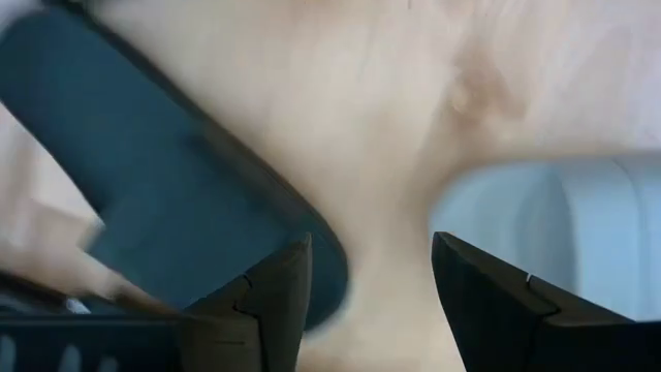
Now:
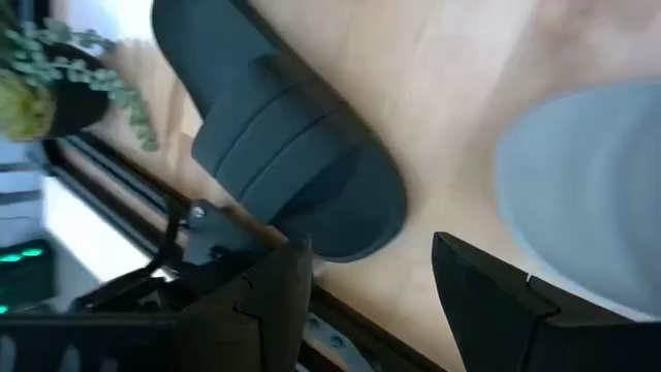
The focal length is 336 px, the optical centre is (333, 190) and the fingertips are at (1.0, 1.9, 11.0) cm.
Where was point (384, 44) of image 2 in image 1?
[310, 116]
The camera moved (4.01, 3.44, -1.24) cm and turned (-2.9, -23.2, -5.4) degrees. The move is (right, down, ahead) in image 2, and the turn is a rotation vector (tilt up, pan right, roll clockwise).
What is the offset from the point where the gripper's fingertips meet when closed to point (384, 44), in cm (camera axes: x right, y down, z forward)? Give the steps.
Same point in image 1: (310, 116)
Lens distortion: small
With the camera's turn undone = (310, 116) rotated by (2.9, 23.2, 5.4) degrees = (460, 97)
Parallax in x = 460 - 384 = 76 px
Pixels from centre = 460 - 333 = 127 px
Depth = (focal length * move right - pixels from centre * move ahead) / parallax = (336 * 4.01 - 127 * (-1.24)) / 76 = (1347.36 - (-157.48)) / 76 = 1504.84 / 76 = 19.8 cm
Right of the camera = (x - centre x) * depth / focal length = (384 - 333) * 19.8 / 336 = 3.0 cm
Down from the camera = (y - centre y) * depth / focal length = (44 - 190) * 19.8 / 336 = -8.6 cm
From the fingertips = (right, down, depth) - fingertips = (3.0, -8.6, 19.8) - (1.0, 1.9, 11.0) = (2.0, -10.5, 8.8) cm
If I closed now, would that point be between the fingertips? no
